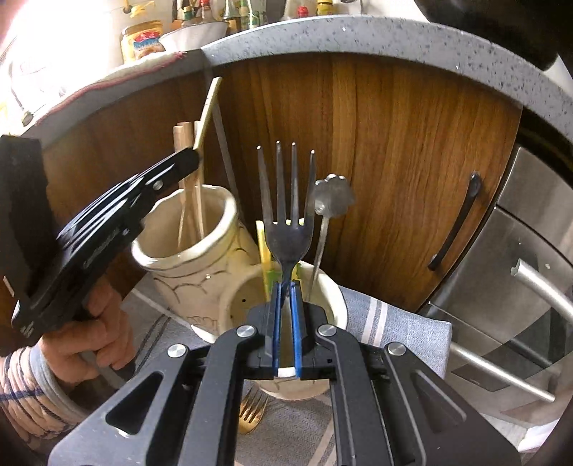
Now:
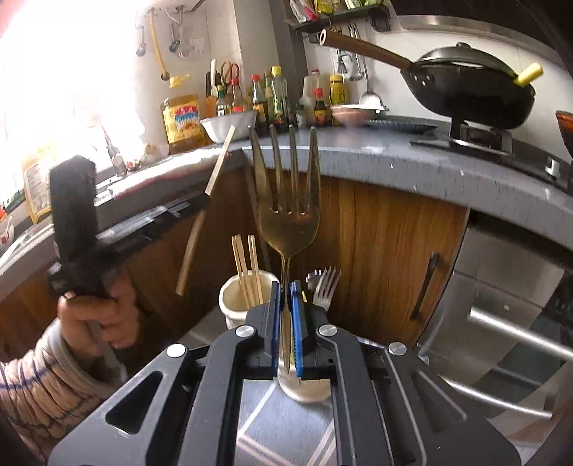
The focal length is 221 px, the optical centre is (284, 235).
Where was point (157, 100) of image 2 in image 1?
[116, 33]
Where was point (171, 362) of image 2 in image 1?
on the gripper
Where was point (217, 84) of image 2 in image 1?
[184, 6]
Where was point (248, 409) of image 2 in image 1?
hidden
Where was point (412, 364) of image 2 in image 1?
on the gripper
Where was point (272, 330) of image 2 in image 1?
on the gripper
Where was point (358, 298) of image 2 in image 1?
[354, 237]
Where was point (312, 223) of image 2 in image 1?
moved
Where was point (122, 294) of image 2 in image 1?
moved
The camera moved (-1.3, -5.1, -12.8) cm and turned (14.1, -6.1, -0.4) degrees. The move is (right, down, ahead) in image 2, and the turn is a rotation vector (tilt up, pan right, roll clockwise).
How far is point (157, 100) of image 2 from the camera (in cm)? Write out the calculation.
In image 1: (116, 33)
Lens distortion: too large to triangulate
Estimated depth ≈ 69.6 cm
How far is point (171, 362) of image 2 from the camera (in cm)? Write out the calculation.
In image 1: it moves with the camera, so can't triangulate
Estimated depth ≈ 5.8 cm
